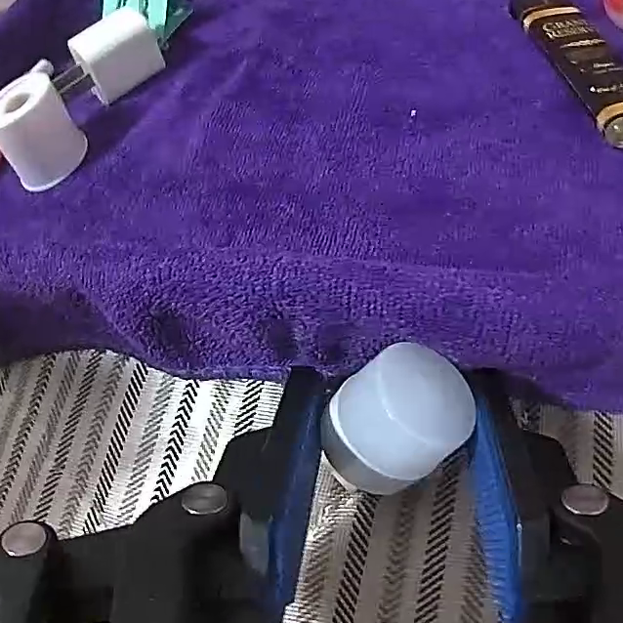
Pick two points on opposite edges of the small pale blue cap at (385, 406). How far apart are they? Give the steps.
Real span ≈ 2.2 cm
Opposite edges: (358, 371), (435, 470)
Span in pixels = √((435 − 358)² + (470 − 371)²) = 125 px
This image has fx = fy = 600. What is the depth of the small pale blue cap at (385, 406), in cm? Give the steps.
Depth = focal length × real span / span in pixels = 600 × 2.2 / 125 = 10.6 cm
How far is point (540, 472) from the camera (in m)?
0.085
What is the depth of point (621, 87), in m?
0.165
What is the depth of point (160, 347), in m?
0.127
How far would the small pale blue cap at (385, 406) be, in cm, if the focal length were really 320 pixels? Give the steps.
Depth = focal length × real span / span in pixels = 320 × 2.2 / 125 = 5.6 cm
